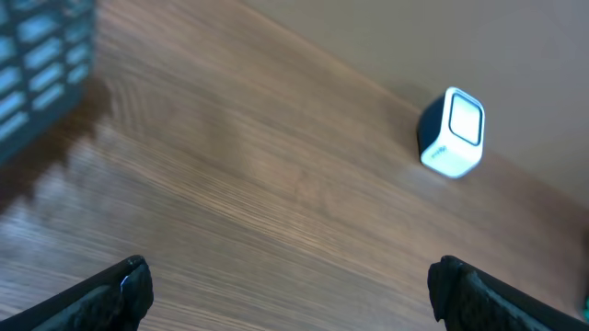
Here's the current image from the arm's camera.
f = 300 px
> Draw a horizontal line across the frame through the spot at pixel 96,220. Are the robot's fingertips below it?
Yep
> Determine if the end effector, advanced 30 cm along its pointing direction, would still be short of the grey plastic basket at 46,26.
Nope
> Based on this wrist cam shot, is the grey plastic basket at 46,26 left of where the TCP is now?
Yep
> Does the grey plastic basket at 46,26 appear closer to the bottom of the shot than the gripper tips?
Nope
